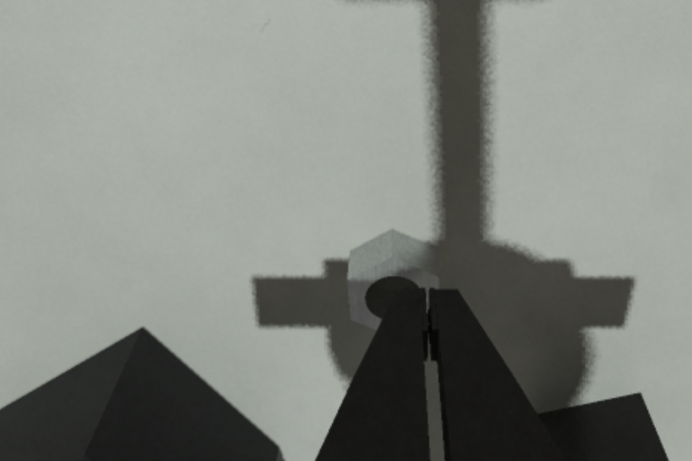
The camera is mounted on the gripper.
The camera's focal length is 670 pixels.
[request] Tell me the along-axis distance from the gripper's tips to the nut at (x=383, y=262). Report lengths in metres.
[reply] 0.010 metres
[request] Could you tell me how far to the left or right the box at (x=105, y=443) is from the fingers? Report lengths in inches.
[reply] 3.4 inches left
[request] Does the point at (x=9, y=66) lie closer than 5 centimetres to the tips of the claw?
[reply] nope
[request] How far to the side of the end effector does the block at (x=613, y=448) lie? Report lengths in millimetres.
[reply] 62 millimetres right
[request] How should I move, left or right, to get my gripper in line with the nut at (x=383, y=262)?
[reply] left
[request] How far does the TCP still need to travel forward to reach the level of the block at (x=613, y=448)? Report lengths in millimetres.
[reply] 6 millimetres
